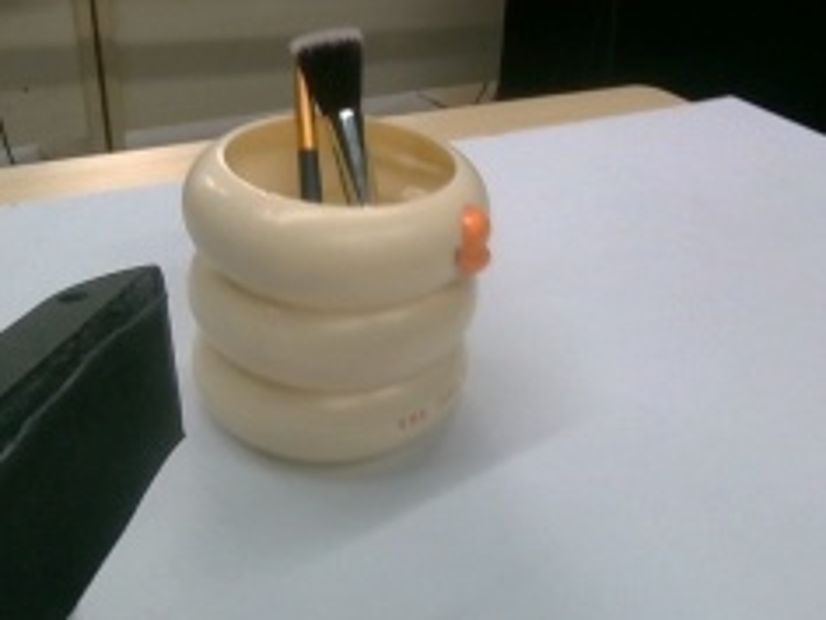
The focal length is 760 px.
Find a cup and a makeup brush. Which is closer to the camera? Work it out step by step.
Cup: at (330, 285), depth ≈ 22.6 cm
Makeup brush: at (330, 50), depth ≈ 27.4 cm
Compare the depths: 22.6 < 27.4
Closer to the camera: cup
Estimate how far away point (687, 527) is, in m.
0.262
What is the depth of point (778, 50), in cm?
124.9
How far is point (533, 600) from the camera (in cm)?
23.0
